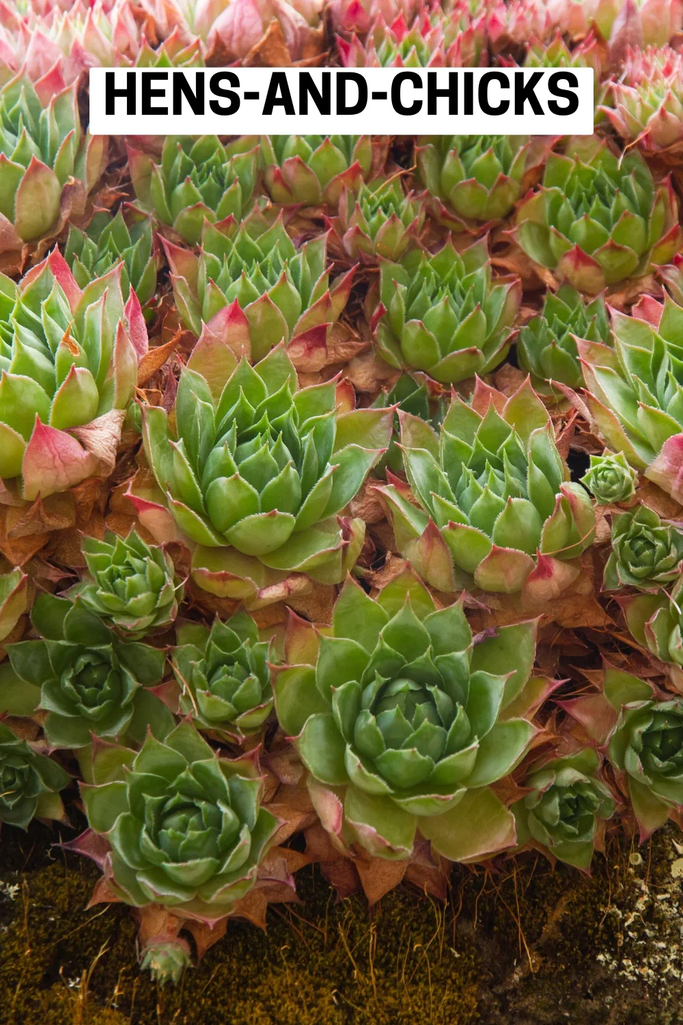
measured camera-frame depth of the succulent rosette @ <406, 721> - 408mm
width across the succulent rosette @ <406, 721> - 96mm
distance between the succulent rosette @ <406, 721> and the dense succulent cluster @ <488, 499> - 83mm
